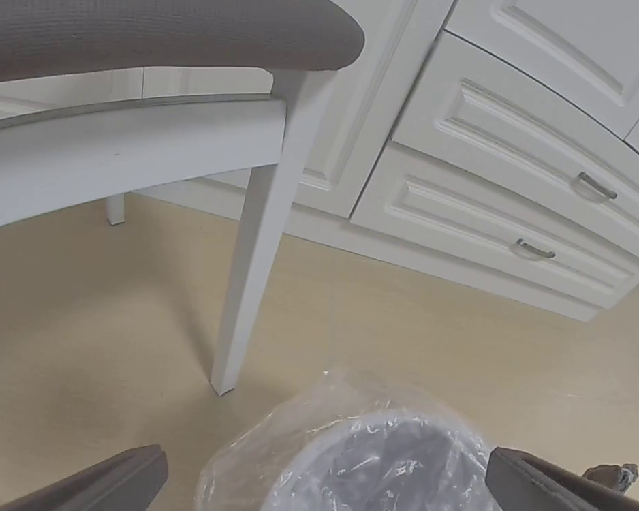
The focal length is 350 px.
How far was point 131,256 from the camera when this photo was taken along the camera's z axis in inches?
21.77

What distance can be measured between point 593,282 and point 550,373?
10.48 inches

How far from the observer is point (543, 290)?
78.1 cm

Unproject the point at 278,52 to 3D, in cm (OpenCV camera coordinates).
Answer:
(-1.7, -8.4, 13.5)

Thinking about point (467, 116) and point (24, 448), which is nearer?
point (24, 448)

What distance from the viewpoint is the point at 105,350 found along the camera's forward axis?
0.426 meters

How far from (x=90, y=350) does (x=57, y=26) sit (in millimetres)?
459

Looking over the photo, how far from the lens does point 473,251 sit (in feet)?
2.308

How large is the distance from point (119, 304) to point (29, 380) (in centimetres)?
16.9

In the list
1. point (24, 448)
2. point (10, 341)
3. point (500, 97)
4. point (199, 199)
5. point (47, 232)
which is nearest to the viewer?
point (24, 448)

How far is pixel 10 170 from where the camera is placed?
10.5 cm

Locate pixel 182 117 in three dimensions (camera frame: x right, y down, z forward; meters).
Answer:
(-0.063, -0.064, 0.152)

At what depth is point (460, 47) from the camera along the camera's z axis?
1.428 feet

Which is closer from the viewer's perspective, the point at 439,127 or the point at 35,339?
the point at 35,339

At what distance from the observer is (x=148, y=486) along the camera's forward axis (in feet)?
0.260

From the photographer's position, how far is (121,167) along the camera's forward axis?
14.4 cm

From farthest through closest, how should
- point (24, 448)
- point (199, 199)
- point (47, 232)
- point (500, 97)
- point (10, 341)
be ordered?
point (199, 199), point (47, 232), point (500, 97), point (10, 341), point (24, 448)

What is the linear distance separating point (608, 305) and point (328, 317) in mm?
813

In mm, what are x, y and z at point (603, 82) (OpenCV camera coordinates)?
(456, -288, 443)

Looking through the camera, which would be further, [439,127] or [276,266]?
[276,266]

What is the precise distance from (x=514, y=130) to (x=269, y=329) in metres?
0.504

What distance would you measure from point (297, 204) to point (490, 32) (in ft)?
1.408

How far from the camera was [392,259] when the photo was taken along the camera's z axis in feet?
2.435
